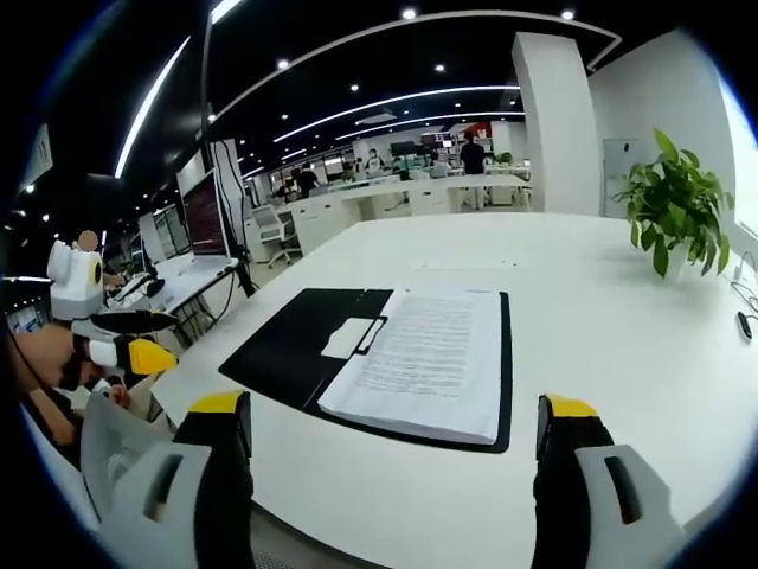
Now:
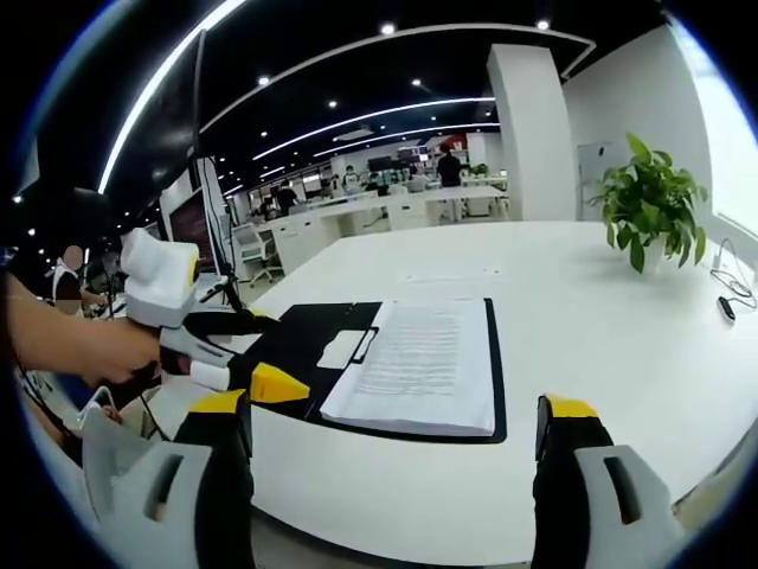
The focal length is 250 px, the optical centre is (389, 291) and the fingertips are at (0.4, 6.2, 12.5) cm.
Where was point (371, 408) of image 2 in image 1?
[371, 404]
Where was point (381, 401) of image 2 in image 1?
[382, 397]
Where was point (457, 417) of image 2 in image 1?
[459, 422]
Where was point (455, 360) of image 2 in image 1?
[463, 358]
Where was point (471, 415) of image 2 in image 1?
[474, 420]
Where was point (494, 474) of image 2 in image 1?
[495, 485]
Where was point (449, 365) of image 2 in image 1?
[456, 363]
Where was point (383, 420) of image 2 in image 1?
[382, 418]
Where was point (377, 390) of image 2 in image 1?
[378, 385]
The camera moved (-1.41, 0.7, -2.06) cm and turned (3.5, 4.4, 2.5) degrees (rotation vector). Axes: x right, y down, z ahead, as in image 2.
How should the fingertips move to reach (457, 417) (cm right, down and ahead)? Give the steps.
Match in image 1: (459, 422)
Lens distortion: large, but it has little effect on this depth
Corrected for the turn = (459, 422) rotated by (-3.5, -4.4, -2.5) degrees = (447, 436)
Parallax in y = 436 - 417 = 19 px
Pixels from centre = 436 - 291 = 145 px
Depth = (focal length · move down - pixels from centre · move ahead) / parallax = (250 · 0.7 - 145 · (-2.06)) / 19 = (175 - (-298.7)) / 19 = 473.7 / 19 = 24.9 cm
Right of the camera ≈ 7.7 cm
Down from the camera ≈ 14.2 cm
From the fingertips = (right, down, depth) - fingertips = (7.7, 14.2, 24.9) - (0.4, 6.2, 12.5) = (7.3, 8.0, 12.4) cm
Between the fingers? no
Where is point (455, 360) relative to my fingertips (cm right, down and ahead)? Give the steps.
Match in image 1: (463, 358)
Lens distortion: small
Corrected for the turn = (463, 358) rotated by (-3.5, -4.4, -2.5) degrees = (447, 370)
Parallax in y = 370 - 360 = 10 px
Pixels from centre = 370 - 291 = 79 px
Depth = (focal length · move down - pixels from centre · move ahead) / parallax = (250 · 0.7 - 79 · (-2.06)) / 10 = (175 - (-162.74)) / 10 = 337.74 / 10 = 33.8 cm
Right of the camera ≈ 9.4 cm
Down from the camera ≈ 9.9 cm
From the fingertips = (right, down, depth) - fingertips = (9.4, 9.9, 33.8) - (0.4, 6.2, 12.5) = (9.0, 3.7, 21.3) cm
Between the fingers? no
